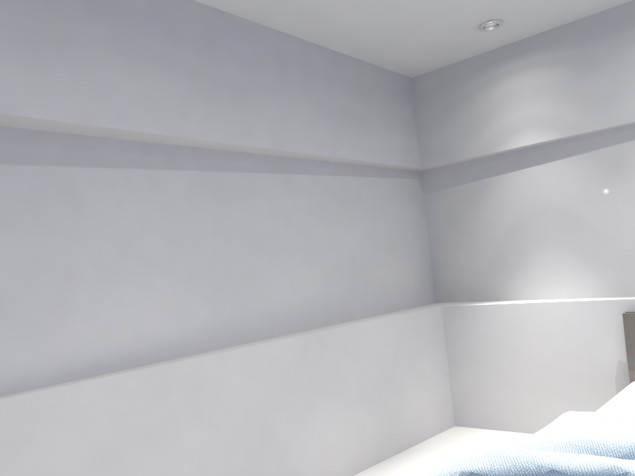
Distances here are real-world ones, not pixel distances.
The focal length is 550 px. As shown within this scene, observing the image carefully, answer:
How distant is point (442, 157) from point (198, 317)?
2407 millimetres

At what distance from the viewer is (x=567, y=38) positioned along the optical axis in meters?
3.69

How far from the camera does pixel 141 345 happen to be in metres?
2.63

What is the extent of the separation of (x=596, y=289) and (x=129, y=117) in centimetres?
310

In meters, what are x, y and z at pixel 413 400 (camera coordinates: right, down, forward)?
(0.67, 1.13, 3.83)

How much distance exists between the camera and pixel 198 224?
2943 mm

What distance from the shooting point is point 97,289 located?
8.22 feet

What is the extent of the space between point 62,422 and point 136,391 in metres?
0.33

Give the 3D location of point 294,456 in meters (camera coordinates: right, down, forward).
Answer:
(-0.13, 1.22, 3.07)

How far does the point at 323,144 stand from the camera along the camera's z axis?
11.7 feet

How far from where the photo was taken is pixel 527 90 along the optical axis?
3.88 metres

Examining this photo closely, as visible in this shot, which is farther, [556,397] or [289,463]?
[556,397]

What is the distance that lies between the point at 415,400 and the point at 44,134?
9.36 feet

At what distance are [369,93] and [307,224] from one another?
116 centimetres

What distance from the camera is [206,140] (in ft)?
9.38

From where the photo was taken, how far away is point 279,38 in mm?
3363

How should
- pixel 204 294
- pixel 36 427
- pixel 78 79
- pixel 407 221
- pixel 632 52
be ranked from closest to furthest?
1. pixel 36 427
2. pixel 78 79
3. pixel 204 294
4. pixel 632 52
5. pixel 407 221

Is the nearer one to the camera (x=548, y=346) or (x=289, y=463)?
(x=289, y=463)

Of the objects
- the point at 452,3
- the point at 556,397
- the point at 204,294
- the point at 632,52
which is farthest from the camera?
the point at 556,397

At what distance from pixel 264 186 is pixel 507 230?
1.92 m

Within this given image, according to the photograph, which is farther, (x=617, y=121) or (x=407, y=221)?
(x=407, y=221)

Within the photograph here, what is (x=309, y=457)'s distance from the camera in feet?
10.3

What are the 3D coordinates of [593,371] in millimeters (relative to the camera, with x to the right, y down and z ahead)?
(1782, 864, 3556)
